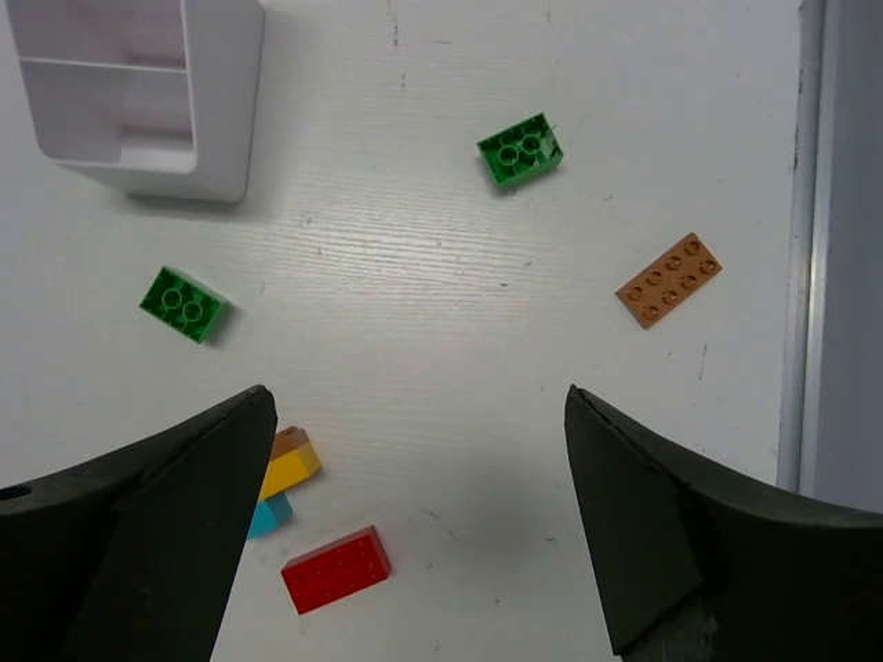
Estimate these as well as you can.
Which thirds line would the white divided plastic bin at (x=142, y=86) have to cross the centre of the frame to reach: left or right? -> right
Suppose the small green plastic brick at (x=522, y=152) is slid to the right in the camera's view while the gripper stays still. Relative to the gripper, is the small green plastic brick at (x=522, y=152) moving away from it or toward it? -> away from it
